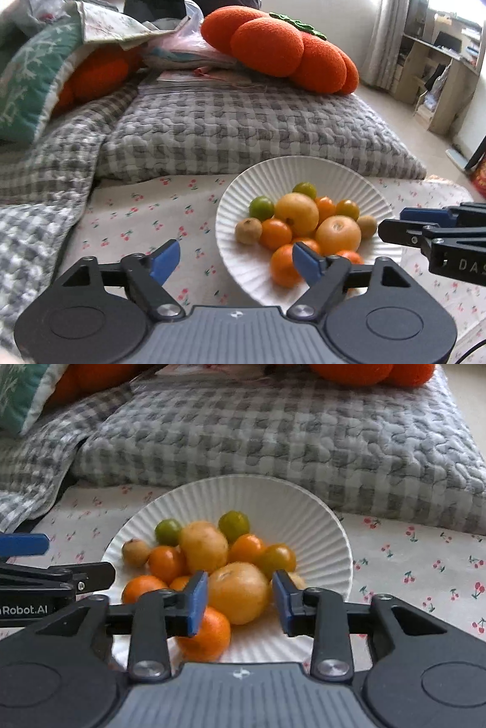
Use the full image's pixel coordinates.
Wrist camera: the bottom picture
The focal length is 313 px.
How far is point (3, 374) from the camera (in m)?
0.429
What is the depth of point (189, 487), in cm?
31.6
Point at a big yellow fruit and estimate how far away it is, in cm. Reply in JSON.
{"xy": [238, 591], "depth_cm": 21.2}
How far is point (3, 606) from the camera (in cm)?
10.2
